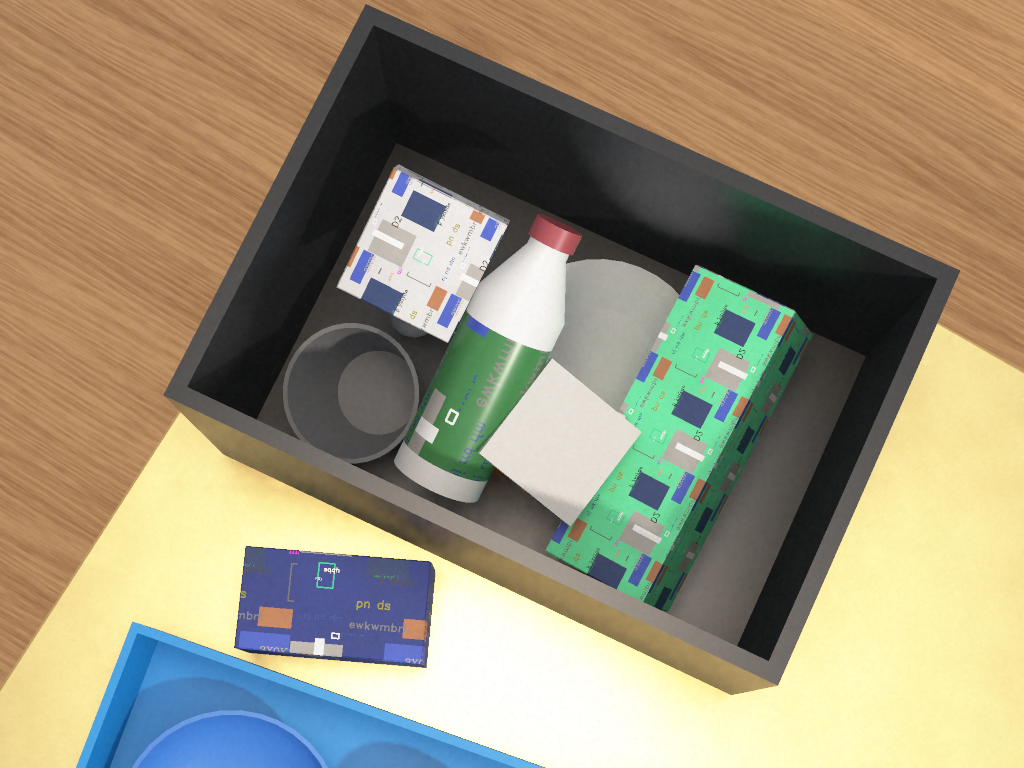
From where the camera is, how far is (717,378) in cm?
112.9

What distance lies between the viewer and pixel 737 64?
6.779 feet

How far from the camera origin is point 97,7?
2.08 m

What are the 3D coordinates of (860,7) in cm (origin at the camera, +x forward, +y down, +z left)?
(207.9, -42.7, -39.5)

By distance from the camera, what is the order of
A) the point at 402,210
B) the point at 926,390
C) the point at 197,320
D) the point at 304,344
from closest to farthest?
the point at 402,210, the point at 304,344, the point at 926,390, the point at 197,320

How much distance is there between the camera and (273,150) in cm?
204.7

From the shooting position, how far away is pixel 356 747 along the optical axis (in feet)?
3.98

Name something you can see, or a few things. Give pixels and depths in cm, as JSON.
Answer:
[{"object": "cup", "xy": [352, 392], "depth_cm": 125.0}, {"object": "box", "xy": [422, 253], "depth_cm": 109.9}]

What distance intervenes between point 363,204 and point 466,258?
0.663 feet

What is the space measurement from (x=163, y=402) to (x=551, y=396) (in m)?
0.97

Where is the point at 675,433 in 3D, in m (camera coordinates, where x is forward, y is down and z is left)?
(1.131, 0.031, -0.101)

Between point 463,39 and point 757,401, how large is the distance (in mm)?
1035

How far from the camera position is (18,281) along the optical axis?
2.02 m

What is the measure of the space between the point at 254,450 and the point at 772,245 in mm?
341

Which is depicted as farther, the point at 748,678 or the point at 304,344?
the point at 304,344

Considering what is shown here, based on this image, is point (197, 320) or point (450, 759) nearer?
point (450, 759)

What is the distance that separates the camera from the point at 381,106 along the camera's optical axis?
119.6 centimetres

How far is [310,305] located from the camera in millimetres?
1259
